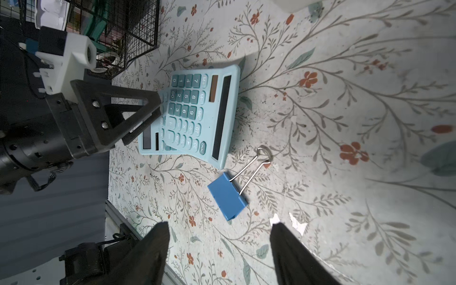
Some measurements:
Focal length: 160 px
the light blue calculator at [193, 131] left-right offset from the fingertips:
left: 4.1 cm
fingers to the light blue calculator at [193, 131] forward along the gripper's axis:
14.7 cm
